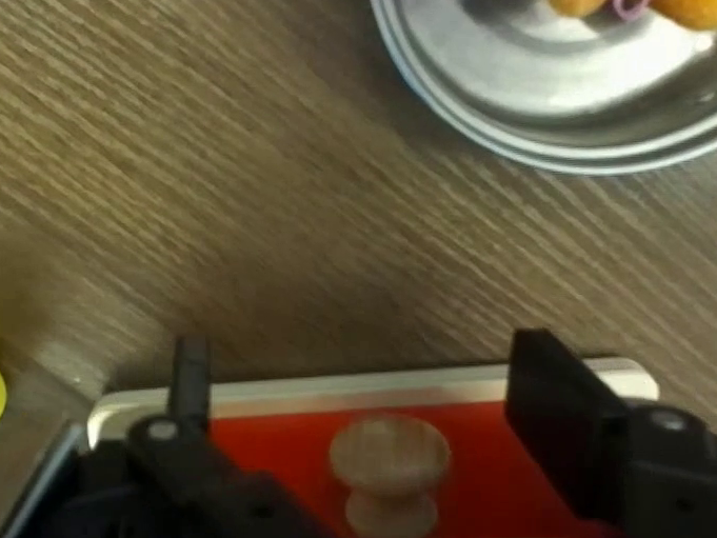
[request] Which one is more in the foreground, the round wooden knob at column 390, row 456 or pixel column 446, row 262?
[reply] the round wooden knob at column 390, row 456
